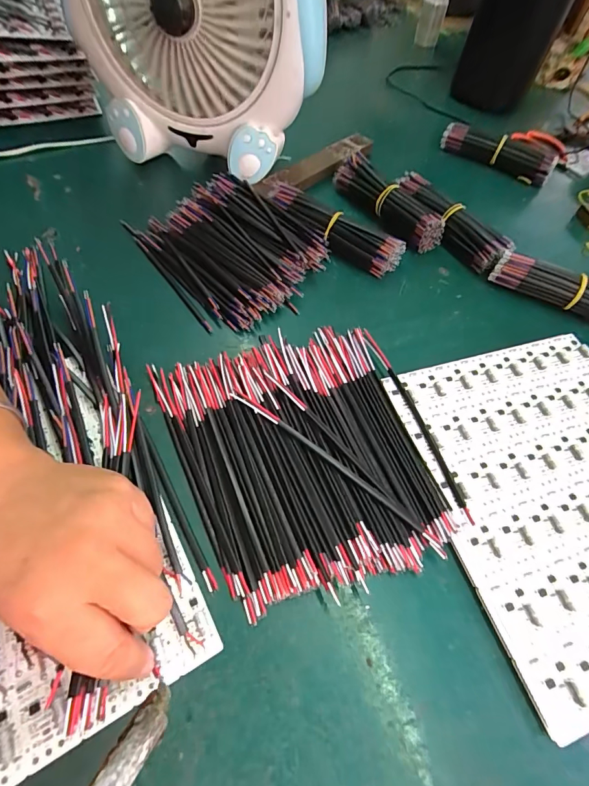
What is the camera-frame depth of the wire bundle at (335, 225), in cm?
40.4
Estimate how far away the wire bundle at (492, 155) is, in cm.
51.8
